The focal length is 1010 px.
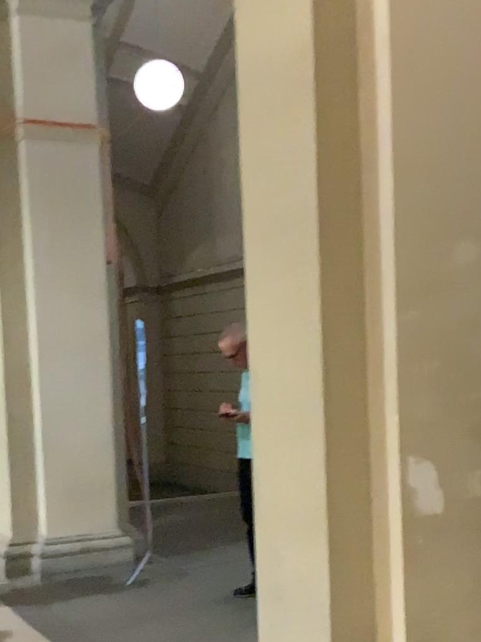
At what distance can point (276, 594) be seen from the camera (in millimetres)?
3630

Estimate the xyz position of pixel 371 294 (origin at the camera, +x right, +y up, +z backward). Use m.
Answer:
(0.45, 0.09, -3.46)

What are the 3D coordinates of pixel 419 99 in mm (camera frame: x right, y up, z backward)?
(592, 726, -3425)

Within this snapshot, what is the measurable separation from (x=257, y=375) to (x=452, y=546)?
934 millimetres

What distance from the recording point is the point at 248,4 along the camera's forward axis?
3.79 m

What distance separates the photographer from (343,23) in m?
3.46

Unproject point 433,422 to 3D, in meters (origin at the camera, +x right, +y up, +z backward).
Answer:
(0.65, -0.34, -3.40)

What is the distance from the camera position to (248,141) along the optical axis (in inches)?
150

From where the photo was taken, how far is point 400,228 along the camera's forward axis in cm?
339

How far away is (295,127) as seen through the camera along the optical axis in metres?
3.50

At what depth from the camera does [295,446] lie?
11.6 ft

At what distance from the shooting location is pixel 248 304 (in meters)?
3.84

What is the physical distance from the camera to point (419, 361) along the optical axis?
3.40 meters
